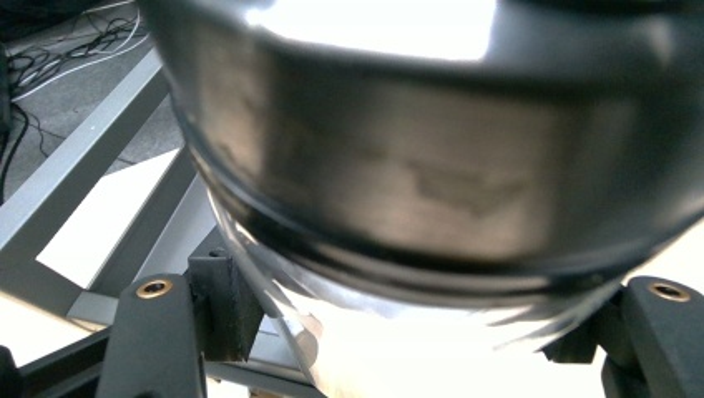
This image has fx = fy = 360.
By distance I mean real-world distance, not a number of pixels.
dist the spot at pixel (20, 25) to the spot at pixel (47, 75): 0.44 meters.
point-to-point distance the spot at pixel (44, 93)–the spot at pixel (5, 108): 0.16 meters.
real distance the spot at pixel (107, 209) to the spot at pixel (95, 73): 1.82 meters.
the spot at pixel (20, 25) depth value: 1.92 meters.
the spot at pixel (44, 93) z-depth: 1.66 meters.
